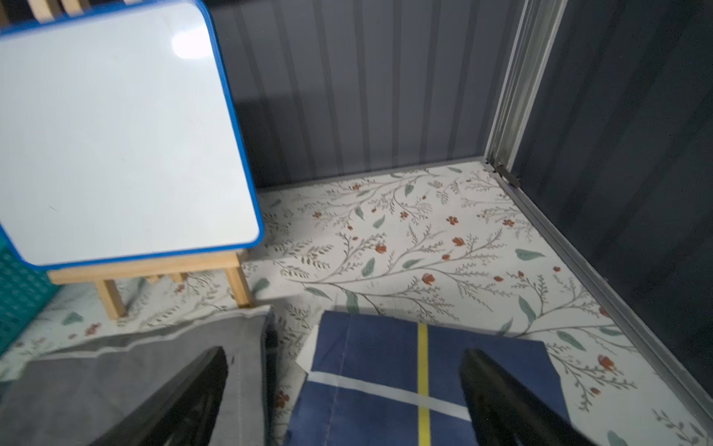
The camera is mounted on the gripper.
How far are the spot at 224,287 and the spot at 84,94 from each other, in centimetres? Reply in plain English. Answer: distance from the spot at 224,287 to the spot at 84,94 is roughly 23.7 cm
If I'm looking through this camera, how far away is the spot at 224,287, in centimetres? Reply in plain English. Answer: The distance from the camera to the spot at 224,287 is 34.1 cm.
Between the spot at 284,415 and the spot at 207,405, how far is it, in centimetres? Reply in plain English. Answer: Measured in 3D, the distance from the spot at 207,405 to the spot at 284,415 is 19.8 cm.
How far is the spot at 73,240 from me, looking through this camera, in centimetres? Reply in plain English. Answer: The spot at 73,240 is at a depth of 24.3 cm.
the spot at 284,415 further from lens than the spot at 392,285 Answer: no
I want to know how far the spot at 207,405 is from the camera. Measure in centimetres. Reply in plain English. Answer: Looking through the camera, the spot at 207,405 is about 8.3 cm away.
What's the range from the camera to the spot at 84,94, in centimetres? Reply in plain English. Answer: The spot at 84,94 lies at roughly 20.3 cm from the camera.
